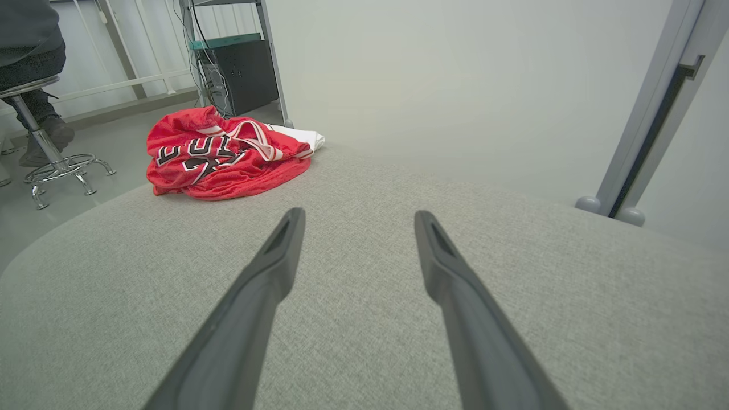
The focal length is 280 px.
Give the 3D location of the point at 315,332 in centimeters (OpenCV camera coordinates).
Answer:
(-3.3, 9.2, 19.4)

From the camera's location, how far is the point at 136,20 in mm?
2228

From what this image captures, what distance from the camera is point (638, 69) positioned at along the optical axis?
41.2 centimetres

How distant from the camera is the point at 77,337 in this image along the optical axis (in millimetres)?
213

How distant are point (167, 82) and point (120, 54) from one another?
382 mm

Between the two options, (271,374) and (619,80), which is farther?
(619,80)

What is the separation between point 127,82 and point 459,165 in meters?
2.962

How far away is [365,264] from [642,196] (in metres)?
0.550

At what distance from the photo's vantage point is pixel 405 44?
0.646 metres

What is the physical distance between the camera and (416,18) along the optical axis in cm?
60.3

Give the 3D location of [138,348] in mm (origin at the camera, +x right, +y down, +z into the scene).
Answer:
(-168, 110, 199)

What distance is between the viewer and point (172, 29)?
2386 millimetres

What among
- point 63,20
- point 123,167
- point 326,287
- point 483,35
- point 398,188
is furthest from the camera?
point 63,20

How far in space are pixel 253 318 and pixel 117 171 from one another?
184.7 cm

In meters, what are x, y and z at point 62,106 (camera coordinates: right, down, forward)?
(-2.402, -0.760, 2.089)

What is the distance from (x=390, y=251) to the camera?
0.255 metres

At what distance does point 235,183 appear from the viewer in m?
0.357

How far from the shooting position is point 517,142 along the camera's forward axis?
1.894 ft

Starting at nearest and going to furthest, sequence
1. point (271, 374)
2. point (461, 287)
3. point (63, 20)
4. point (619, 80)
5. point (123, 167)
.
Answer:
point (461, 287) < point (271, 374) < point (619, 80) < point (123, 167) < point (63, 20)

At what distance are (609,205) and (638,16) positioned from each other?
31.8 cm

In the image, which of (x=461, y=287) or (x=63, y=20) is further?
(x=63, y=20)

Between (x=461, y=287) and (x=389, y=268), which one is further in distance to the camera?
(x=389, y=268)

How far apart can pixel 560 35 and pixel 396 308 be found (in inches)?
21.24
